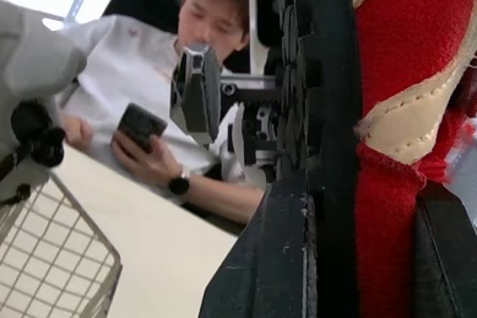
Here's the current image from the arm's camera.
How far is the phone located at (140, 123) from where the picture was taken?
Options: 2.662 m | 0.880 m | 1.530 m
0.880 m
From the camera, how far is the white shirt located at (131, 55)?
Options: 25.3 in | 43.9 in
43.9 in
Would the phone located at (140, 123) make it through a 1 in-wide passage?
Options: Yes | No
No
